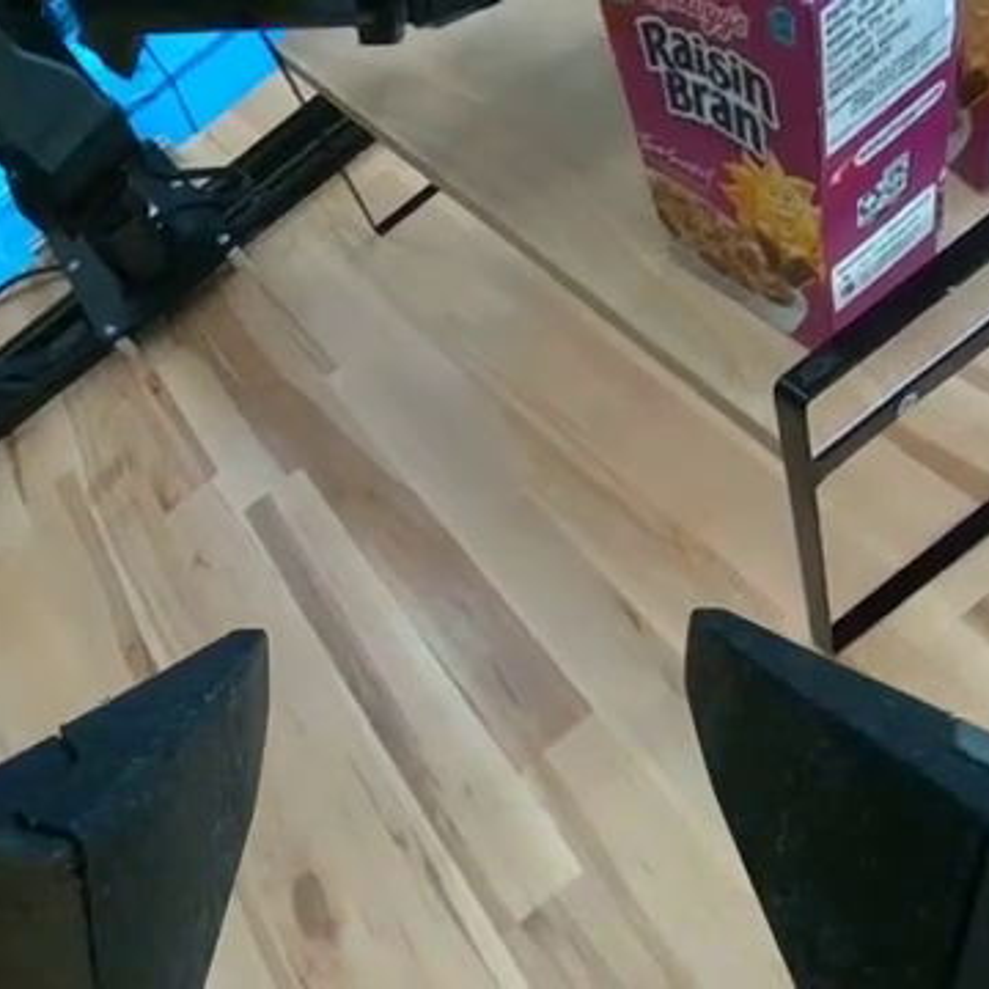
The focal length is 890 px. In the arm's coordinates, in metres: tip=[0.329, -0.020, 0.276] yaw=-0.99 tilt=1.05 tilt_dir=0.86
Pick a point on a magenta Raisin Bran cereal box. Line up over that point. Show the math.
Magenta Raisin Bran cereal box: at (787, 92)
Where the gripper would land: (756, 968)
Gap right in the image ≈ 0.067 m
Gap up in the image ≈ 0.138 m
Image right, in the arm's axes = (cos(yaw), sin(yaw)) = (cos(-0.99), sin(-0.99)) = (0.549, -0.836)
Image up, in the arm's axes = (-sin(yaw), cos(yaw)) = (0.836, 0.549)
Move = gap right × image right + gap up × image up = 0.067 × (0.549, -0.836) + 0.138 × (0.836, 0.549) = (0.152, 0.020) m
New position = tip + move = (0.329, -0.020) + (0.152, 0.020) = (0.481, 0.000) m
Length of the move = √(0.152² + 0.020²) = 0.153 m
Lined up before moving (within 0.02 m)? 0.153 ≥ 0.02, so no
